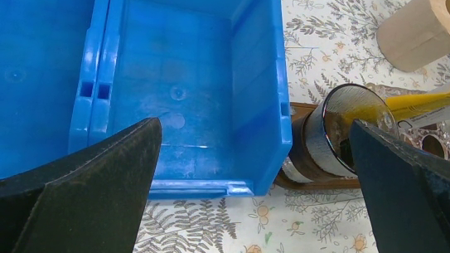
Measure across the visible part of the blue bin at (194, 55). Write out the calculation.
True size ≈ 14.8 cm
Edge pixels: (103, 49), (286, 78)
Size in pixels = √((286 - 103)² + (78 - 49)²) = 185 px
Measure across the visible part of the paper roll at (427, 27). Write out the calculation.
True size ≈ 9.4 cm
Edge pixels: (408, 3), (447, 54)
Size in pixels = √((447 - 408)² + (54 - 3)²) = 64 px
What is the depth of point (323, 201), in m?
0.39
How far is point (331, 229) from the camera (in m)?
0.38
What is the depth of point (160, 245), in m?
0.30
